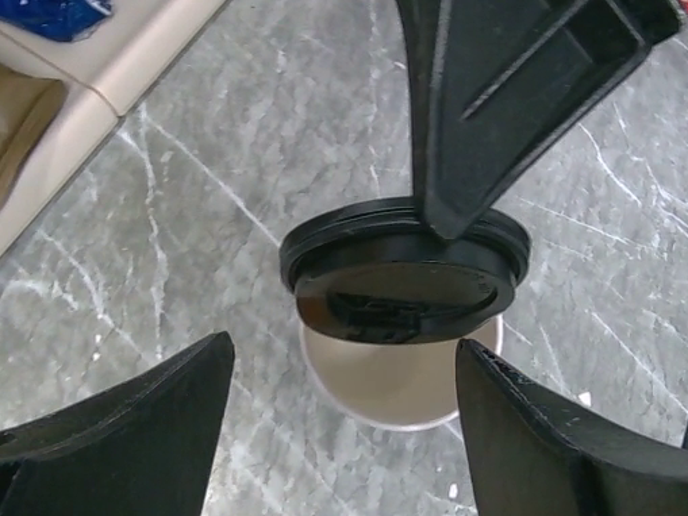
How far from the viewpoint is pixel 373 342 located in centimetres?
20.2

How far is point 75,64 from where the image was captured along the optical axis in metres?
0.331

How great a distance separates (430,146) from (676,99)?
1.186ft

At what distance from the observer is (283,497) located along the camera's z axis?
30.0cm

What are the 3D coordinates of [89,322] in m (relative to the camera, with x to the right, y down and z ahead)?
(-0.150, 0.038, 0.316)

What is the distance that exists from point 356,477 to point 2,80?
0.295 metres

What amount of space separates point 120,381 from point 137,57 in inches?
7.84

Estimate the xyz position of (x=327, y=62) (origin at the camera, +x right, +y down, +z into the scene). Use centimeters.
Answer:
(-1.1, -13.7, 38.0)

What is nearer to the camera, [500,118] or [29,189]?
[500,118]

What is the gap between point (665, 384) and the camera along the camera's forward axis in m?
0.342

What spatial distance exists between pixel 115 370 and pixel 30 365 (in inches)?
1.86

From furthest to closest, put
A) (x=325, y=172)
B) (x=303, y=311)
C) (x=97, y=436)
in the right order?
(x=325, y=172), (x=303, y=311), (x=97, y=436)

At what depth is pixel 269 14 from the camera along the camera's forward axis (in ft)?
1.266

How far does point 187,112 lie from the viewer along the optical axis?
0.359 metres

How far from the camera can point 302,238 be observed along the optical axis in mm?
170

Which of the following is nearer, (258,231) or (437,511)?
(437,511)

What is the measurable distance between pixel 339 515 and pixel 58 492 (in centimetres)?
26.5

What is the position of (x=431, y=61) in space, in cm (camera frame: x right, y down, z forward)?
(2.4, -5.4, 14.7)

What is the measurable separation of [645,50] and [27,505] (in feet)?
0.557

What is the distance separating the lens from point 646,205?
1.239ft

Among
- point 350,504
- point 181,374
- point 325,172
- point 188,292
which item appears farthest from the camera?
point 325,172

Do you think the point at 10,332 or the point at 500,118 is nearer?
the point at 500,118

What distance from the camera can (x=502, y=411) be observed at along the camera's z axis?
100 mm
